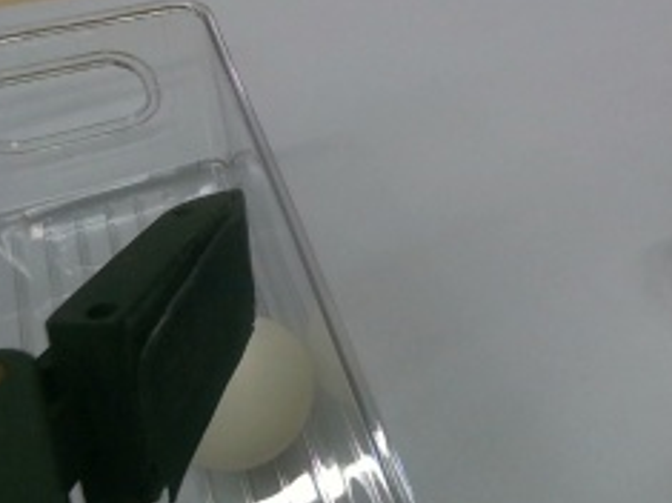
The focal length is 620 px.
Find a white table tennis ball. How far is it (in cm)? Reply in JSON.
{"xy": [261, 415], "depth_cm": 16.3}
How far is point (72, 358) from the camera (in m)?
0.063
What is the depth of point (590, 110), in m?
0.284
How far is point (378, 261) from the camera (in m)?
0.225
